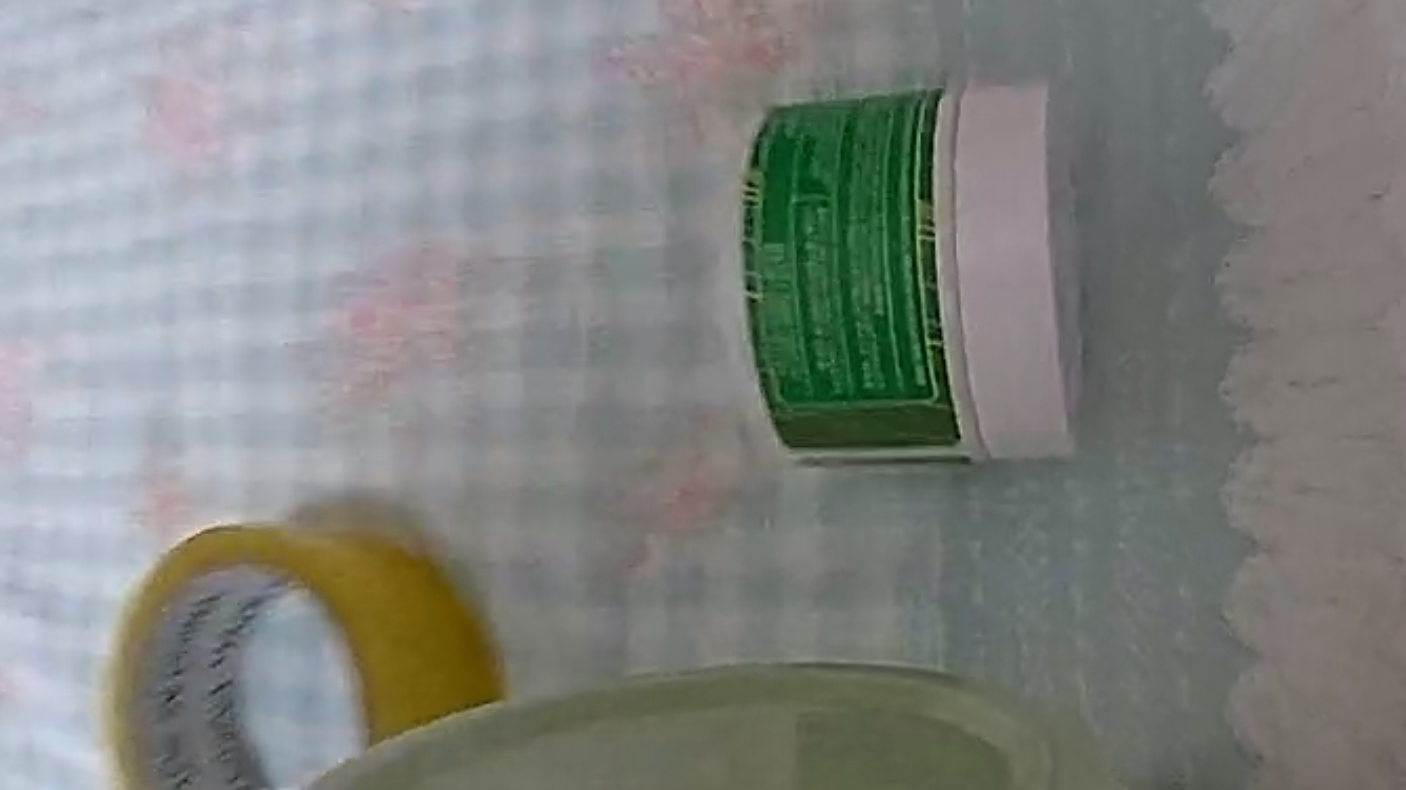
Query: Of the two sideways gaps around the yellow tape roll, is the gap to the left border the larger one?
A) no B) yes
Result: A) no
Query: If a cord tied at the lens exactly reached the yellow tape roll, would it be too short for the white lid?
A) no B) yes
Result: A) no
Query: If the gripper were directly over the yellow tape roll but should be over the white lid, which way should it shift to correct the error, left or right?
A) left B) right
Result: B) right
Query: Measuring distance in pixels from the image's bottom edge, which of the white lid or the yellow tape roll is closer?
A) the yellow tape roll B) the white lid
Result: A) the yellow tape roll
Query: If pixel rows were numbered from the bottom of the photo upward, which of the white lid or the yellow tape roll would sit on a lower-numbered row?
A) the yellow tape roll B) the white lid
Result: A) the yellow tape roll
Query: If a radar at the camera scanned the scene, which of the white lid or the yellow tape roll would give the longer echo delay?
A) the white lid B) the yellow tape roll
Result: B) the yellow tape roll
